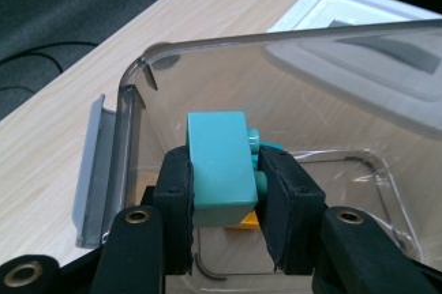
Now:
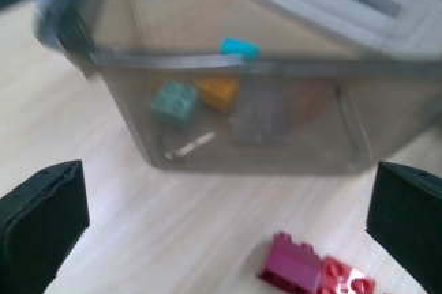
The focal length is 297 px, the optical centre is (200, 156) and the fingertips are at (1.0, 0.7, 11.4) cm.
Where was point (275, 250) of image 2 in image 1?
out of view
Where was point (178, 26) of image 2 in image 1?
[197, 105]
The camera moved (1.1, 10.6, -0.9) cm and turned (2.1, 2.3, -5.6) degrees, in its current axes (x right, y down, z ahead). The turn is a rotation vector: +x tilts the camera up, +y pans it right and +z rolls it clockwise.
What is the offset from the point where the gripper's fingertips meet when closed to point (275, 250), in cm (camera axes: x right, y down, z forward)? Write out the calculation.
In image 1: out of view, so can't triangulate
Depth by eye ≈ 17.9 cm
Right of the camera = (x - centre x) * depth / focal length = (275 - 200) * 17.9 / 297 = 4.5 cm
Down from the camera = (y - centre y) * depth / focal length = (250 - 156) * 17.9 / 297 = 5.7 cm
Offset = (right, down, depth) - fingertips = (4.5, 5.7, 17.9) - (1.0, 0.7, 11.4) = (3.5, 5.0, 6.5) cm
Between the fingers? no
